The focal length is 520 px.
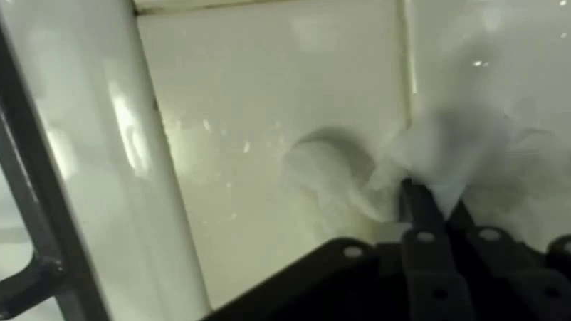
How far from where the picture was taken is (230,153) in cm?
17.7

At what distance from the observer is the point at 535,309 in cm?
8.9

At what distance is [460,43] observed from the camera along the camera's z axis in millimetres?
149

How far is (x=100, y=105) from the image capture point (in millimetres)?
179

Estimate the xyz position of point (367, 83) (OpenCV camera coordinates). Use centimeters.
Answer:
(2.5, -2.4, 15.9)

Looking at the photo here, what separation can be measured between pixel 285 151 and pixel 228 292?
0.207 ft

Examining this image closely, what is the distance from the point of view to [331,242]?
12.3cm

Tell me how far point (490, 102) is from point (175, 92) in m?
0.099

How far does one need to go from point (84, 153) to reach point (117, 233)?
0.108 feet

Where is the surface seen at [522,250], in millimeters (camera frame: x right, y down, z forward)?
(55, 21, 118)

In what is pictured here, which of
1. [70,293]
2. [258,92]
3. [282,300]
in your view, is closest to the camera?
[282,300]

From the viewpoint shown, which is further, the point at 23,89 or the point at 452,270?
the point at 23,89

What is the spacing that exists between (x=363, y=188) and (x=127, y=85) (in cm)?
8.3

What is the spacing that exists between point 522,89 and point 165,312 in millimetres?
155

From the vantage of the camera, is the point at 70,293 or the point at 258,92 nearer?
the point at 258,92

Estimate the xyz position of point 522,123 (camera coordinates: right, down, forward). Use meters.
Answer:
(0.074, -0.012, 0.156)

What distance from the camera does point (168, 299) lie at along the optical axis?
20.8cm

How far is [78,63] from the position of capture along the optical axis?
0.174 metres

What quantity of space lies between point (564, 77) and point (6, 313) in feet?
0.673

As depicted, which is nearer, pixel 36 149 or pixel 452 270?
pixel 452 270

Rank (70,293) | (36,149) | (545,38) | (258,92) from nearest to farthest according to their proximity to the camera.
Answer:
(545,38) < (258,92) < (36,149) < (70,293)

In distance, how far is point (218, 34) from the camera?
0.161 meters

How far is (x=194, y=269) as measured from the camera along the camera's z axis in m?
0.200
